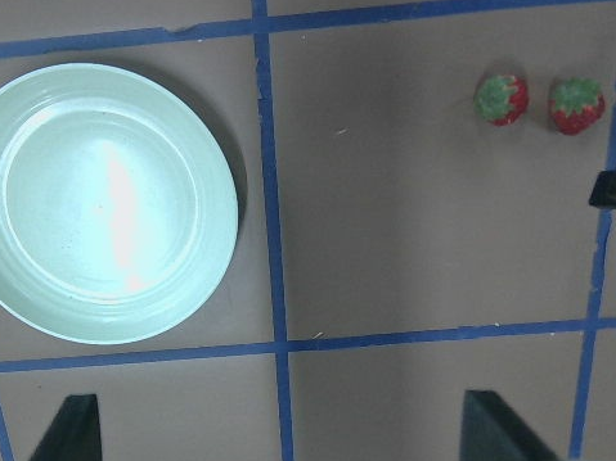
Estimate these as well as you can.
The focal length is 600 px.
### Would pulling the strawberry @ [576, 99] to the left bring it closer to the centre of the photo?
yes

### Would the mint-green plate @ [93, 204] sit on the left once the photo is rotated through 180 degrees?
no

